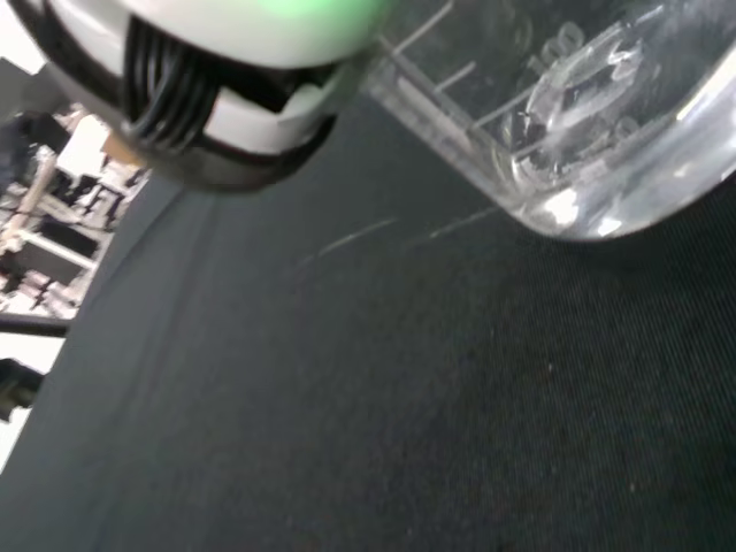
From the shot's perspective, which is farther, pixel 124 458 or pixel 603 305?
pixel 124 458

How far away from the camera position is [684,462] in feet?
0.328

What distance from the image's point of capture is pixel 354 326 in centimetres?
19.8

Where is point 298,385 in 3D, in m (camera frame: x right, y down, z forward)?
(-0.021, 0.032, 0.207)

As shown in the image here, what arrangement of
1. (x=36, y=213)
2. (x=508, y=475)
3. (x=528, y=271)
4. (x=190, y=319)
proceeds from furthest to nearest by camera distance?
(x=36, y=213) > (x=190, y=319) > (x=528, y=271) > (x=508, y=475)

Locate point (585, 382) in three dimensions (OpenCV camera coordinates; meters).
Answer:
(0.037, 0.018, 0.121)

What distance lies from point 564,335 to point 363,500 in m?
0.058

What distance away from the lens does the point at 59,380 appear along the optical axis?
0.513 m

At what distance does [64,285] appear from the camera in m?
5.419

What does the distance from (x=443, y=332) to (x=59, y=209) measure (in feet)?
18.527

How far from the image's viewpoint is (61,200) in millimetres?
5211

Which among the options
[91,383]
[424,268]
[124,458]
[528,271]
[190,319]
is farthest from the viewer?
[91,383]

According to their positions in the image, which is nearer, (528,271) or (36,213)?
(528,271)

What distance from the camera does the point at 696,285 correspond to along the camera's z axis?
0.372ft

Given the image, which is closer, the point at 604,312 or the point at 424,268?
the point at 604,312

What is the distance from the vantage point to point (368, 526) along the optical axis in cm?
14.8

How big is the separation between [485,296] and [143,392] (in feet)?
0.732

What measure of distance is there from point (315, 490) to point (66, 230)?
5758 mm

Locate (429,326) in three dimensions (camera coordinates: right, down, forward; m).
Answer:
(0.014, 0.012, 0.168)

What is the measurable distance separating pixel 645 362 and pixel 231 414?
0.155m

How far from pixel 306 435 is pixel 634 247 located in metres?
0.101

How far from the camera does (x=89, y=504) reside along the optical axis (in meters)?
0.307

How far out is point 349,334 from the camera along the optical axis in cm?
19.8
